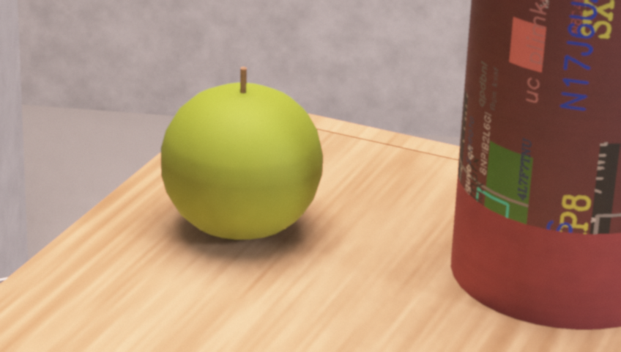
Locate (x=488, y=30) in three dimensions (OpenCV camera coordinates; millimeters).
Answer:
(63, -51, 635)

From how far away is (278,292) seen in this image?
2.227ft

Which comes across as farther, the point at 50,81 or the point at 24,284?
the point at 50,81

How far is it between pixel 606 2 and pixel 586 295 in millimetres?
113

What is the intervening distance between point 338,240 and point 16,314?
135 millimetres

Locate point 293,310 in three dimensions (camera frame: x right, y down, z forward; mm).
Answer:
(-6, 50, 667)

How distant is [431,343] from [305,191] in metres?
0.084

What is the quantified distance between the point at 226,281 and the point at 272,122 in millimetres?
63

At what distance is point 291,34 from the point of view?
3.636 m

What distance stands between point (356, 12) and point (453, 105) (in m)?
0.280

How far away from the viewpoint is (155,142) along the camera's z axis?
3627mm

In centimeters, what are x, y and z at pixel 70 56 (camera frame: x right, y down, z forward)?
(-49.3, -24.4, 370.8)

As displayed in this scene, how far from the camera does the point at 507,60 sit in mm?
630

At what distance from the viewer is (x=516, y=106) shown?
633mm

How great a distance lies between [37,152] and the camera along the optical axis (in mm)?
3567

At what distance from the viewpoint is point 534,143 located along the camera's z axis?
63.4 cm

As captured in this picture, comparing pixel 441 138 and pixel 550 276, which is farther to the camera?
pixel 441 138

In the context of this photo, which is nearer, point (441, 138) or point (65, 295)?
point (65, 295)

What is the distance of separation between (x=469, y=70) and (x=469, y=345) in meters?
0.099

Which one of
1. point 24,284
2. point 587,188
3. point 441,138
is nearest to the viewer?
point 587,188

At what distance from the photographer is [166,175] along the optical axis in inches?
27.44

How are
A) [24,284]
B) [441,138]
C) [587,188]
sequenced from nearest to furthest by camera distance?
[587,188], [24,284], [441,138]

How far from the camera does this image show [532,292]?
659 mm
